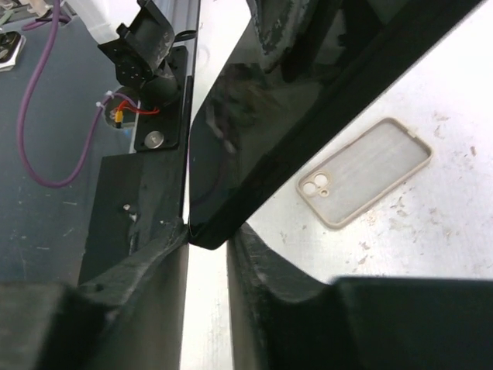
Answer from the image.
Operator: Is the target, the black phone near (x=290, y=92), left or right of where the fingers are? Return JSON.
Robot: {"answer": "right"}
